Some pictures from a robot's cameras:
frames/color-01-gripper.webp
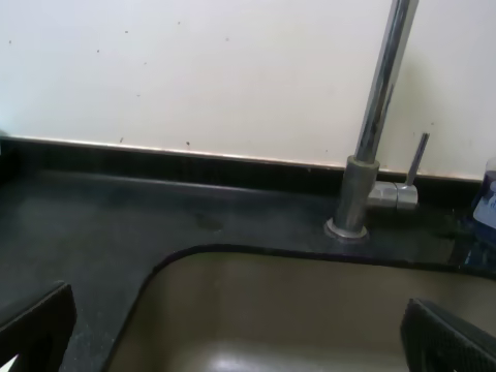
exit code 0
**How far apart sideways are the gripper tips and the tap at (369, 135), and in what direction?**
right 5.5 in

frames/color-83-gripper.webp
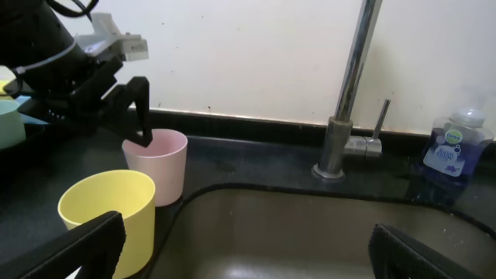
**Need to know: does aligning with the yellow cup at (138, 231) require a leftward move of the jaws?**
yes

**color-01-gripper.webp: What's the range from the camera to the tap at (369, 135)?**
14.7 in

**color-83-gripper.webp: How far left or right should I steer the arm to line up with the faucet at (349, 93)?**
right 5.6 in

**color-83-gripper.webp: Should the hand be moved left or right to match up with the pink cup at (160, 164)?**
left

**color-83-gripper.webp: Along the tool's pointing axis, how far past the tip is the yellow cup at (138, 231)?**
3.3 in

